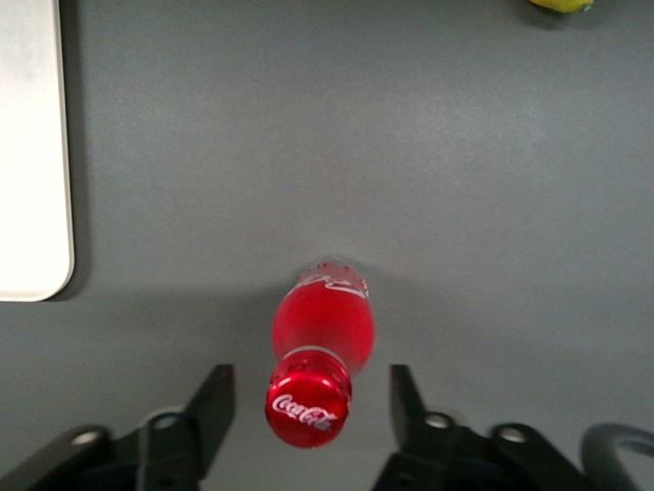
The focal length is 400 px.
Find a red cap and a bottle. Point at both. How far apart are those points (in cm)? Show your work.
Red cap: pixel (310, 391), depth ≈ 11.5 cm
Bottle: pixel (323, 324), depth ≈ 15.6 cm
Difference across the image ≈ 1.2 cm
Depth difference = 15.6 - 11.5 = 4.1 cm
Distance = √(difference across the image² + depth difference²) = √(1.2² + 4.1²) = 4.3 cm
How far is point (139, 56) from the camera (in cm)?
29.3
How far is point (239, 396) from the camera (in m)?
0.31
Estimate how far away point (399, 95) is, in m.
0.29
